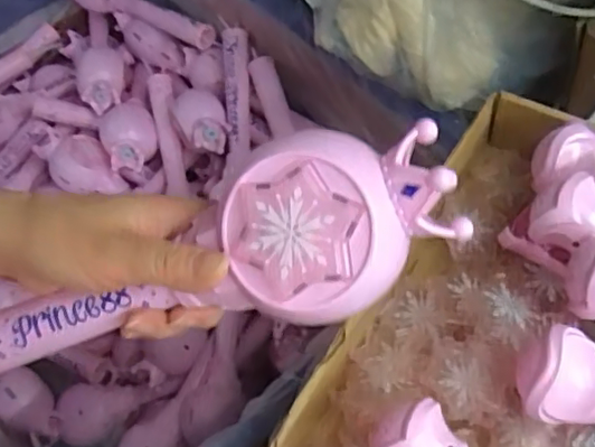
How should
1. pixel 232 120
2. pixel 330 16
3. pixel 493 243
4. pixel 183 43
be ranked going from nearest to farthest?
pixel 493 243 < pixel 330 16 < pixel 232 120 < pixel 183 43

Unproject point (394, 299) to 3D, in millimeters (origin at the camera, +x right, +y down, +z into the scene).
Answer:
(70, 55, 489)

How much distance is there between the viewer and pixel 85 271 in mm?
301

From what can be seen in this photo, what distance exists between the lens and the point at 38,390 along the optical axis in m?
0.90

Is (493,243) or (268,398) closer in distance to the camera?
(493,243)

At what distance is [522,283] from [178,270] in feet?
0.90

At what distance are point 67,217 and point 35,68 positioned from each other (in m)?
0.89

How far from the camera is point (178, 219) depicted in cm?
33.2

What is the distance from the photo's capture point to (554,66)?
0.67 meters

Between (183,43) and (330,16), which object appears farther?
(183,43)

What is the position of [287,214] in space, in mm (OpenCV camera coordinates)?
(-4, -4, 285)

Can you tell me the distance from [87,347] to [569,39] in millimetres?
743

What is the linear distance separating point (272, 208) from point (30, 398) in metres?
0.73

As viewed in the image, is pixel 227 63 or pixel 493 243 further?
pixel 227 63

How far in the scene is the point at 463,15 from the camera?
60.4 centimetres

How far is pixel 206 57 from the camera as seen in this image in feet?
3.21

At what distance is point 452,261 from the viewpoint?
0.50 metres

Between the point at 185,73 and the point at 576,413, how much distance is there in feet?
2.62

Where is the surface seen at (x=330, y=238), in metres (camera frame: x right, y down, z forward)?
(0.014, 0.006, 0.282)

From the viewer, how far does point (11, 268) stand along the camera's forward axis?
33.3 centimetres

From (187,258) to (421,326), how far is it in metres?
0.24

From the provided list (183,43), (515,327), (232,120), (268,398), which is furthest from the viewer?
(183,43)

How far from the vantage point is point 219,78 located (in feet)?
3.16
